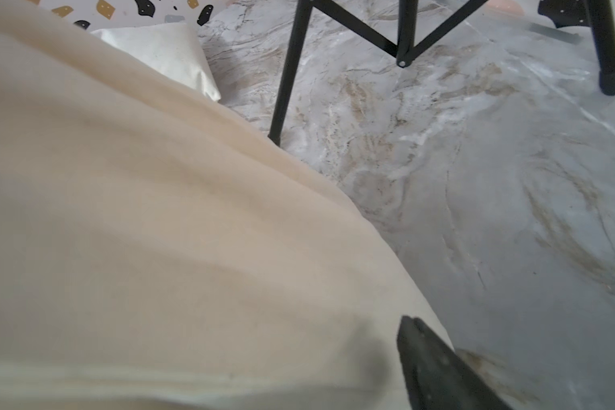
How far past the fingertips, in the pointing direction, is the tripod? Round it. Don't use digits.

eight inches

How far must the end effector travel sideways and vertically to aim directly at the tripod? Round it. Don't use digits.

eleven inches right / two inches up

